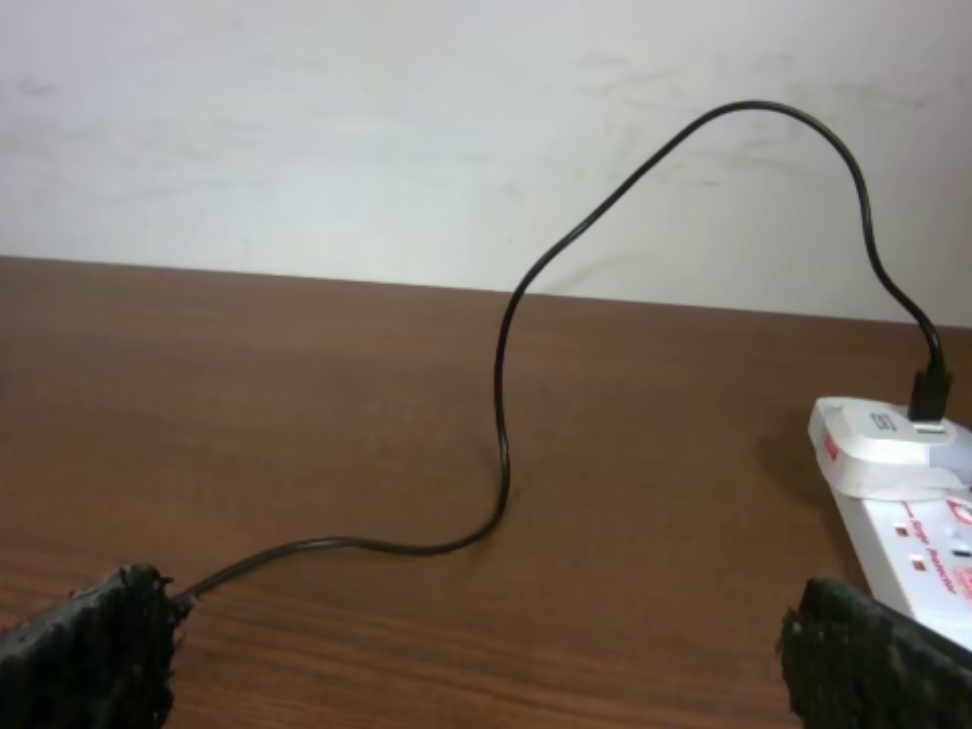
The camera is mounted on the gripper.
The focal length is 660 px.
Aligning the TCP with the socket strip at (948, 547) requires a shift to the right.
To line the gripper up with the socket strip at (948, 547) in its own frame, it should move 217 millimeters to the right and 135 millimeters down.
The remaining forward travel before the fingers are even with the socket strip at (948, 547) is 172 millimeters.
